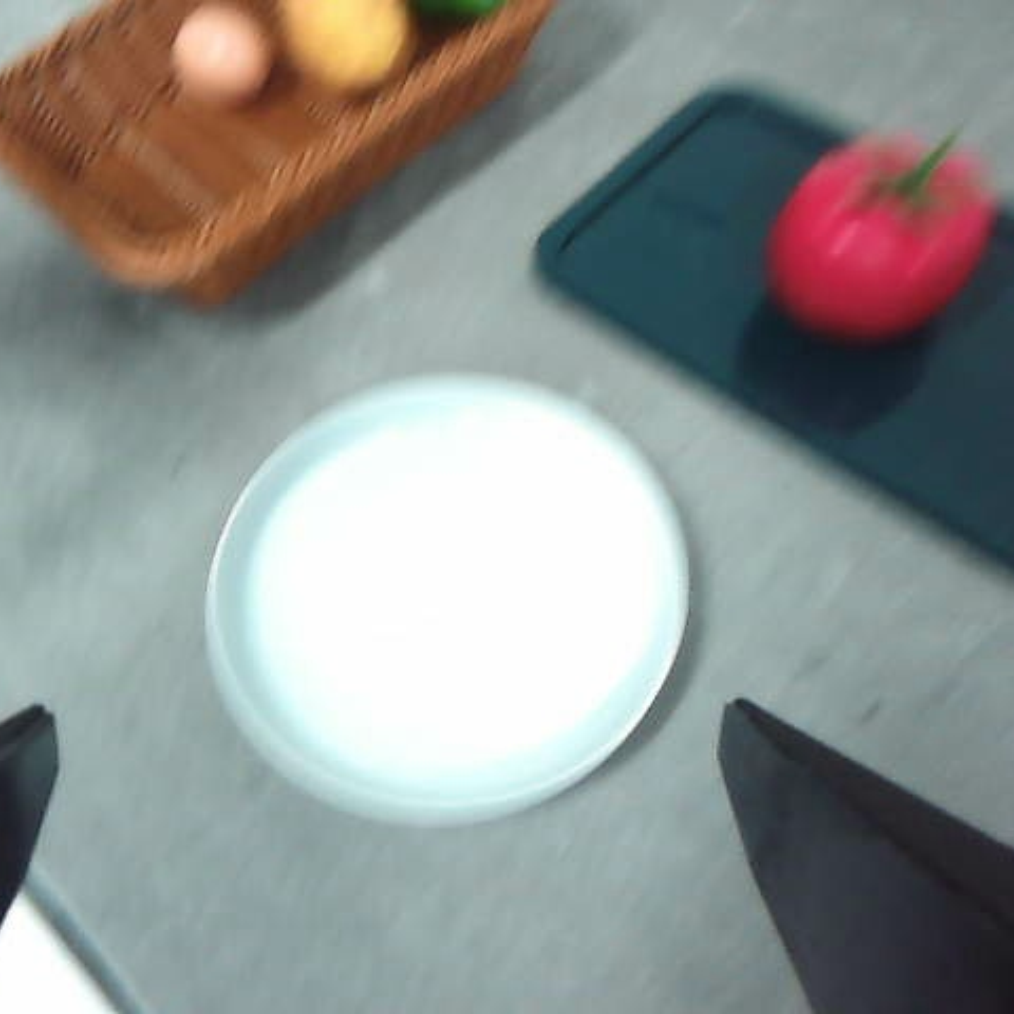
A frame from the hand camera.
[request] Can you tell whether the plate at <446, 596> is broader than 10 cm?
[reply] yes
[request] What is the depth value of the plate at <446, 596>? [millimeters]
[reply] 385 mm
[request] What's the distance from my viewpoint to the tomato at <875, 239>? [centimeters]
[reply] 36.1 cm
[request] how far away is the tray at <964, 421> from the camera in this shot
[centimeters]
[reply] 38.5 cm
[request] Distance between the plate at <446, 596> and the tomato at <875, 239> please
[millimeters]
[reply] 212 mm
